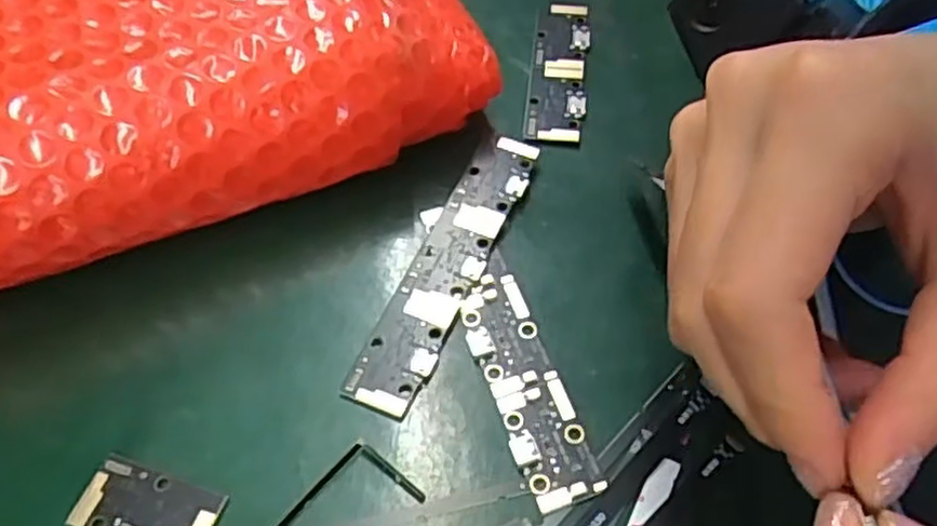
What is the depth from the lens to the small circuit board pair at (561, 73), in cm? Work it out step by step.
Edges: (567, 3), (552, 143)
Actual size across the view ~ 5.6 cm
Apparent size = sqrt((567 - 552)**2 + (143 - 3)**2) = 141 px
Focal length ~ 790 px
Depth = focal length * actual size / apparent size = 790 * 5.6 / 141 = 31.4 cm
